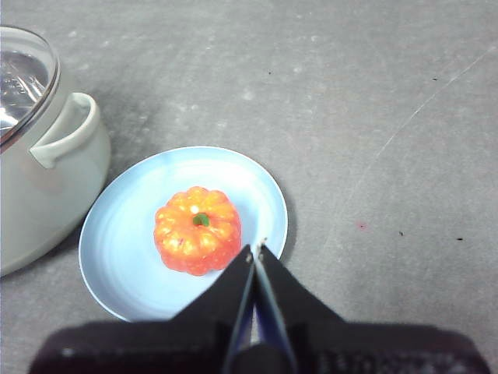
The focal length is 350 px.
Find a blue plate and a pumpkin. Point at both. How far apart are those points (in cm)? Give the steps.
Blue plate: at (124, 242), depth ≈ 35.6 cm
Pumpkin: at (198, 231), depth ≈ 29.8 cm
Offset in the image plane ≈ 8.5 cm
Depth offset = 35.6 - 29.8 = 5.8 cm
Total distance = sqrt(offset in the image plane^2 + depth offset^2) = sqrt(8.5^2 + 5.8^2) = 10.3 cm
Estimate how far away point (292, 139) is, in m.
0.43
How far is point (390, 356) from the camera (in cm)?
5.3
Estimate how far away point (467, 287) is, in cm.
30.9
